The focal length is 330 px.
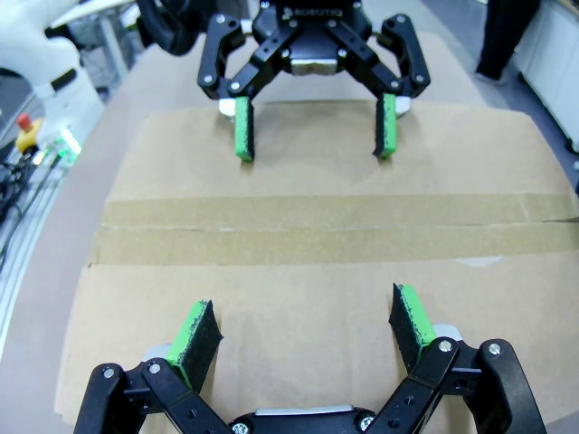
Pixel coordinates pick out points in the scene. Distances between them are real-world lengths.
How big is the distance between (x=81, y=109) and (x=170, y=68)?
0.681 ft

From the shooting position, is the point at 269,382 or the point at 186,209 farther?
the point at 186,209

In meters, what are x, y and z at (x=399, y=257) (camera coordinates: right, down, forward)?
(0.060, 0.019, 0.173)

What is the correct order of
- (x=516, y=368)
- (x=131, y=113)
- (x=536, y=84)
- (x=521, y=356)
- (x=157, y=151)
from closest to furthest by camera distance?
1. (x=516, y=368)
2. (x=521, y=356)
3. (x=157, y=151)
4. (x=131, y=113)
5. (x=536, y=84)

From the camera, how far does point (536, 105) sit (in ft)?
5.281

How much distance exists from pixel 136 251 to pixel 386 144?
175mm

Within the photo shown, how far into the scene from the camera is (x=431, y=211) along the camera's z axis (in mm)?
188

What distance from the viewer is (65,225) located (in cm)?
33.0

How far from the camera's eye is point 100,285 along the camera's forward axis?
18.3 centimetres

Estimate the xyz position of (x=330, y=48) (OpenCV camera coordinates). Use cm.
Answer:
(2.8, -12.0, 20.3)

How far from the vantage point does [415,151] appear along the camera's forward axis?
0.715 feet

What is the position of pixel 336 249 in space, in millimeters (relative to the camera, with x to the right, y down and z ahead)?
(26, 14, 182)

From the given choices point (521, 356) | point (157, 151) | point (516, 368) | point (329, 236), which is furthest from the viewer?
point (157, 151)

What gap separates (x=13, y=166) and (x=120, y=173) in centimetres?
65.6

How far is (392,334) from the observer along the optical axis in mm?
146

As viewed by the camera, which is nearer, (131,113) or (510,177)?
(510,177)

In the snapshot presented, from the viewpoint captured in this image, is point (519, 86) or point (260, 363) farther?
point (519, 86)

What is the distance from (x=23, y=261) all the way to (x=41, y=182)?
0.180 m

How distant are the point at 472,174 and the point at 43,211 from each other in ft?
2.228

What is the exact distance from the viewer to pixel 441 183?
20.0cm

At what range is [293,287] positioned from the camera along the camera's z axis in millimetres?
170

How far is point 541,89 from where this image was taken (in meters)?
1.572

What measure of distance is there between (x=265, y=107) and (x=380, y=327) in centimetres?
20.0
